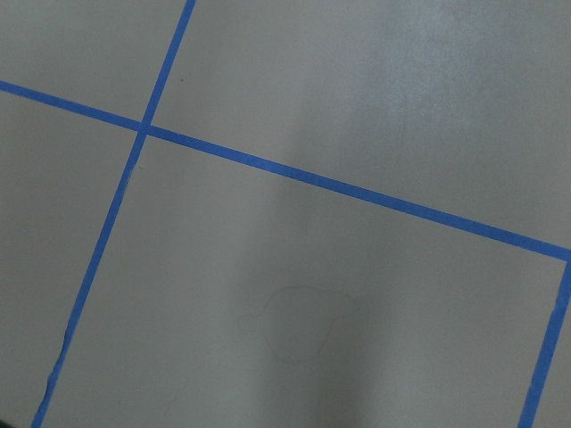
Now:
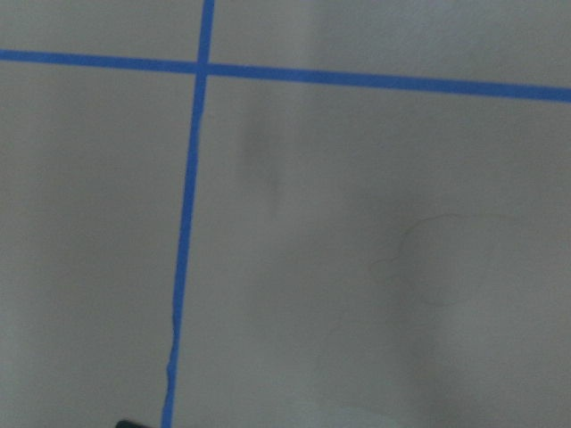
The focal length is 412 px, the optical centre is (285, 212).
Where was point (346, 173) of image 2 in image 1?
[237, 237]
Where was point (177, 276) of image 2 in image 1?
[79, 296]
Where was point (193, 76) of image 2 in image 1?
[135, 133]
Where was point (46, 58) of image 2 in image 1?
[21, 91]
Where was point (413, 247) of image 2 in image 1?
[276, 309]
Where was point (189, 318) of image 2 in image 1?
[80, 335]
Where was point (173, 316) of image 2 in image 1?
[66, 331]
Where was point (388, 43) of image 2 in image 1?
[289, 143]
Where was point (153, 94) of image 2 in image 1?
[100, 140]
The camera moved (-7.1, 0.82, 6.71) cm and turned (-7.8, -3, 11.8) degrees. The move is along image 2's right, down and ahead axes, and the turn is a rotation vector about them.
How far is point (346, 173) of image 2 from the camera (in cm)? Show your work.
Same point in image 1: (237, 237)
Lens distortion: small
Corrected for the turn = (237, 237) rotated by (7.8, 3, -11.8) degrees = (259, 188)
Shift in x = 259 - 346 = -87 px
Pixels from centre = 259 - 285 = -26 px
Depth = (focal length * move right - pixels from centre * move ahead) / shift = (412 * (-7.1) - (-26) * 6.71) / (-87) = (-2925.2 - (-174.46)) / (-87) = -2750.74 / (-87) = 31.6 cm
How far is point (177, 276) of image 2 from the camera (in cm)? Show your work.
Same point in image 1: (79, 296)
Lens distortion: small
Corrected for the turn = (79, 296) rotated by (7.8, 3, -11.8) degrees = (124, 274)
Shift in x = 124 - 177 = -53 px
Pixels from centre = 124 - 285 = -161 px
Depth = (focal length * move right - pixels from centre * move ahead) / shift = (412 * (-7.1) - (-161) * 6.71) / (-53) = (-2925.2 - (-1080.31)) / (-53) = -1844.89 / (-53) = 34.8 cm
